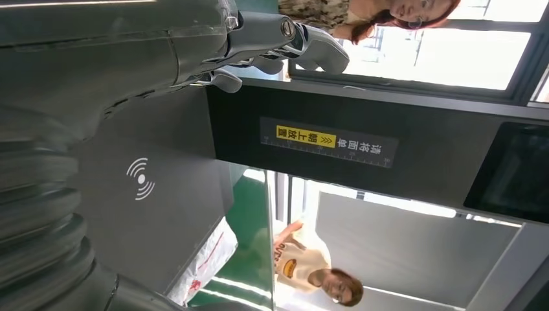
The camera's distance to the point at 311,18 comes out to 93 centimetres.
